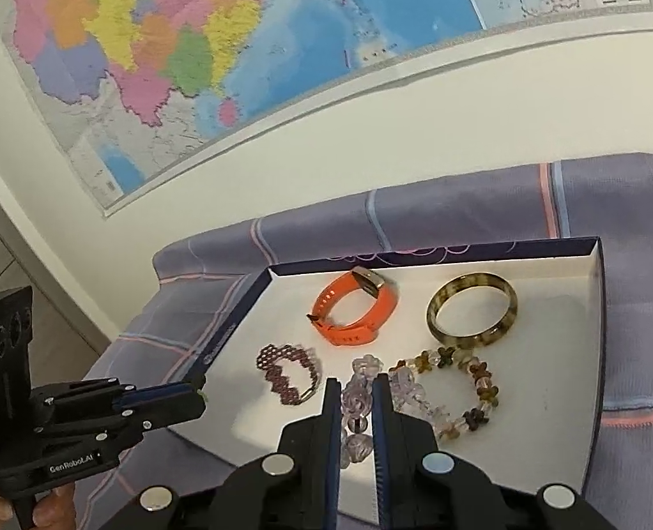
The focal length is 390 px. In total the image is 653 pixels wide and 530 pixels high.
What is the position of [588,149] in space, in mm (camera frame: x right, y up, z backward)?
(199, 93, -243)

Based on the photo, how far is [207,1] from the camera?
309 mm

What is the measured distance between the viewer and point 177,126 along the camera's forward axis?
0.46 m

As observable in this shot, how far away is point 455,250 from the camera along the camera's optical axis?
0.26 m

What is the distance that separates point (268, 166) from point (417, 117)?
0.616ft

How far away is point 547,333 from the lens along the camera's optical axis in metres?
0.20

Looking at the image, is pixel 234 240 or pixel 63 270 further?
pixel 63 270

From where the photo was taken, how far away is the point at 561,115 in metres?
0.24

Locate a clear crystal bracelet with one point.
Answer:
(360, 414)

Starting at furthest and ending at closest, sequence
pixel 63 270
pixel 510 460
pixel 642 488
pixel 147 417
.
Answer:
1. pixel 63 270
2. pixel 147 417
3. pixel 510 460
4. pixel 642 488

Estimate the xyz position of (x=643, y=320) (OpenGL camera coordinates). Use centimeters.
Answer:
(18.1, -2.9, -16.9)

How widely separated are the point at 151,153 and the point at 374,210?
35.7cm

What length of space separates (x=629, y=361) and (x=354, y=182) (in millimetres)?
296

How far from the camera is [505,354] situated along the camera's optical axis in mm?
208

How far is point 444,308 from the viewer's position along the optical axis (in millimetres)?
261

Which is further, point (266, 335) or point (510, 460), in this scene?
point (266, 335)

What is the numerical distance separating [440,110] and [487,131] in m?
0.04

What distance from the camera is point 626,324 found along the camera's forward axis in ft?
0.57
